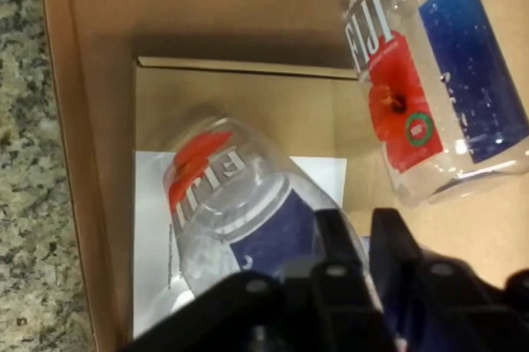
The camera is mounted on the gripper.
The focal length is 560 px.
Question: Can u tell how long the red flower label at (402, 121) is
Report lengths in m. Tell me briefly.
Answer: The span of the red flower label at (402, 121) along its longest direction is 0.062 metres.

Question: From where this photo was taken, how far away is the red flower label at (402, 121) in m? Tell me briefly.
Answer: From the lens, the red flower label at (402, 121) is about 0.278 metres away.

